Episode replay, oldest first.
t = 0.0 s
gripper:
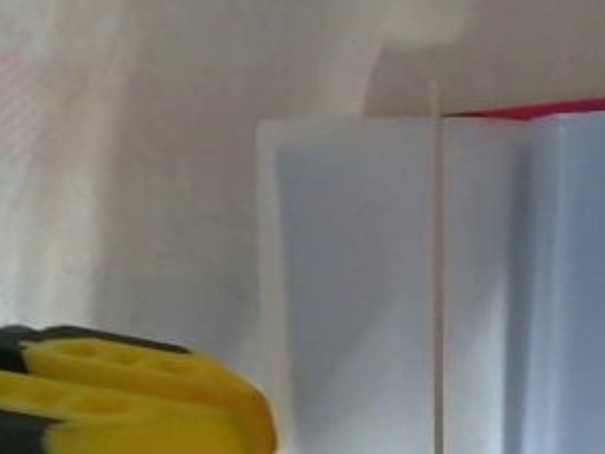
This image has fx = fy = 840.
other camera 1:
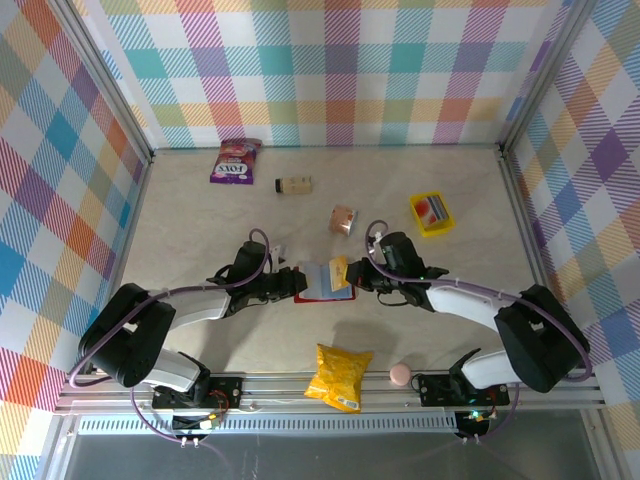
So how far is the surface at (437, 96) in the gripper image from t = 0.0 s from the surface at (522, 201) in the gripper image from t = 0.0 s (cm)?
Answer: 4.9 cm
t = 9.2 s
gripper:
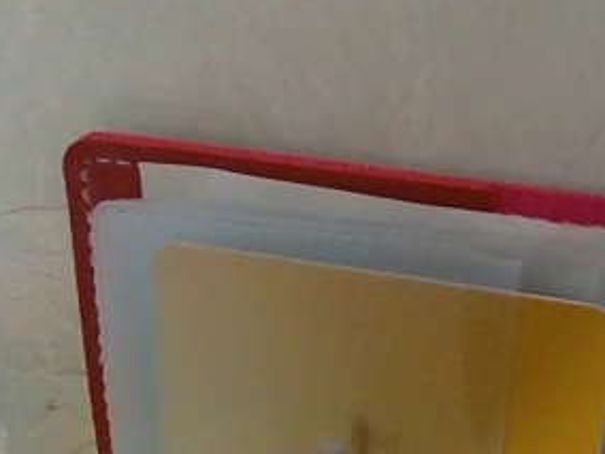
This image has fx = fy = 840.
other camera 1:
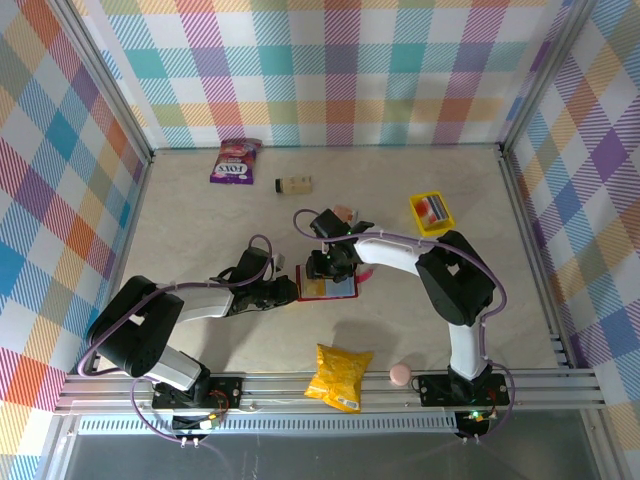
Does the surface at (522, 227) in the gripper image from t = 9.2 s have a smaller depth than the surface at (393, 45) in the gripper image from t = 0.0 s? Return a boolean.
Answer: true
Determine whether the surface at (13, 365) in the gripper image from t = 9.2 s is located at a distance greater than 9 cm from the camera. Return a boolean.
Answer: true
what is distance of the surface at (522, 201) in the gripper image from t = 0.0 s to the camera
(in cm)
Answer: 16.8 cm
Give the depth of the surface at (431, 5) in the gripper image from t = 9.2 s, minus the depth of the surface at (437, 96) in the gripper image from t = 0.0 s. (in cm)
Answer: -11.5 cm
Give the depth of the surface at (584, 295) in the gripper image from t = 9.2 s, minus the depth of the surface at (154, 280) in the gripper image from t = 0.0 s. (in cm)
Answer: -25.8 cm
